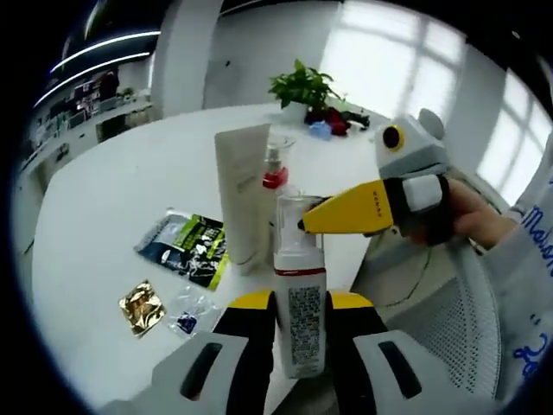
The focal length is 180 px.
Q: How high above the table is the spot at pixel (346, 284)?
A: 0.0 centimetres.
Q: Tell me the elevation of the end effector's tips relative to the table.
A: 10.9 centimetres.
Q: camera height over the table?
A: 22.6 centimetres.
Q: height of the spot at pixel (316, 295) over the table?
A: 13.6 centimetres.
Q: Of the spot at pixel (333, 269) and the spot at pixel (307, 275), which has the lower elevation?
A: The spot at pixel (333, 269).
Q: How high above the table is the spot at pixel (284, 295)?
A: 13.4 centimetres.
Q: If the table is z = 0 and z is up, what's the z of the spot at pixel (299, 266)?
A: 14.6 centimetres.
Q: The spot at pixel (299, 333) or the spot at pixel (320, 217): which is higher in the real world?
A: The spot at pixel (320, 217).
